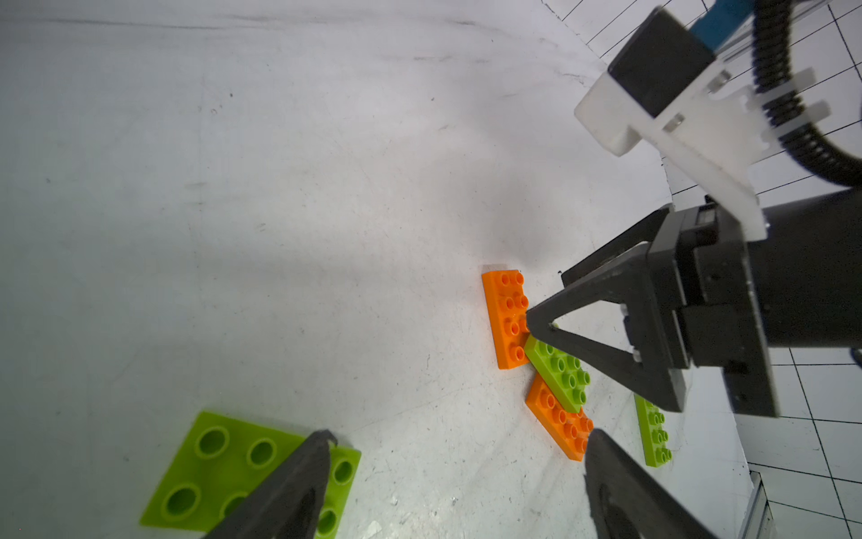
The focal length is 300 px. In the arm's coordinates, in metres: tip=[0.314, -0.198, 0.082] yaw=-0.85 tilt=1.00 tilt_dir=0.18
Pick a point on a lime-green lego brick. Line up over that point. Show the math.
Lime-green lego brick: at (231, 452)
Where the gripper would land: (356, 422)
Error right in the image ≈ -0.049 m
Error up in the image ≈ -0.005 m
Image right, in the arm's axes = (cos(yaw), sin(yaw)) = (cos(-0.85), sin(-0.85)) = (0.660, -0.751)
Image up, in the arm's axes = (-sin(yaw), cos(yaw)) = (0.751, 0.660)
Move = error right × image right + error up × image up = -0.049 × (0.660, -0.751) + (-0.005) × (0.751, 0.660) = (-0.036, 0.033) m
Target = tip + move = (0.314, -0.198) + (-0.036, 0.033) = (0.278, -0.165) m
Distance to move = √((-0.036)² + 0.033²) = 0.049 m
Lined up already (within 0.02 m)? 0.049 ≥ 0.02, so no
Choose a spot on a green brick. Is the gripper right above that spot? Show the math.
Green brick: at (651, 418)
Where the gripper would land: (356, 422)
Error right in the image ≈ 0.305 m
Error up in the image ≈ -0.016 m
Image right, in the arm's axes = (cos(yaw), sin(yaw)) = (cos(-0.85), sin(-0.85)) = (0.660, -0.751)
Image up, in the arm's axes = (-sin(yaw), cos(yaw)) = (0.751, 0.660)
Move = error right × image right + error up × image up = 0.305 × (0.660, -0.751) + (-0.016) × (0.751, 0.660) = (0.189, -0.240) m
Target = tip + move = (0.314, -0.198) + (0.189, -0.240) = (0.503, -0.438) m
Distance to move = √(0.189² + (-0.240)²) = 0.305 m
Lined up (within 0.02 m)? 0.305 ≥ 0.02, so no
